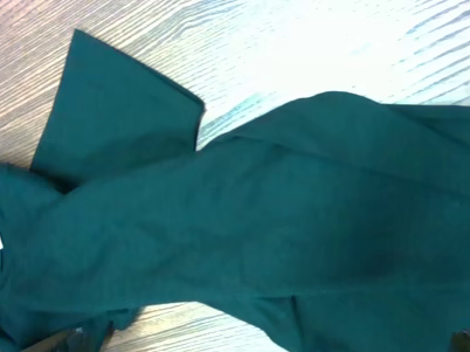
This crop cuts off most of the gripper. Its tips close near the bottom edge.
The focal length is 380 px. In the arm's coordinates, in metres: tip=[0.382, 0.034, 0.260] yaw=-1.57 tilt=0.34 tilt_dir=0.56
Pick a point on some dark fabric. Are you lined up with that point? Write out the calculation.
Dark fabric: pixel (361, 223)
Spot straight below the gripper: (324, 208)
Gap right in the image: about 0.034 m
Gap up in the image: about -0.013 m
Image right, in the arm's axes = (cos(yaw), sin(yaw)) = (cos(-1.57), sin(-1.57)) = (0.001, -1.000)
Image up, in the arm's axes = (-sin(yaw), cos(yaw)) = (1.000, 0.001)
Move = gap right * image right + gap up * image up = 0.034 * (0.001, -1.000) + (-0.013) * (1.000, 0.001) = (-0.013, -0.034) m
New position = tip + move = (0.382, 0.034) + (-0.013, -0.034) = (0.369, 0.000) m
Length of the move = sqrt((-0.013)^2 + (-0.034)^2) = 0.036 m
Lined up (within 0.02 m)? 0.036 >= 0.02, so no
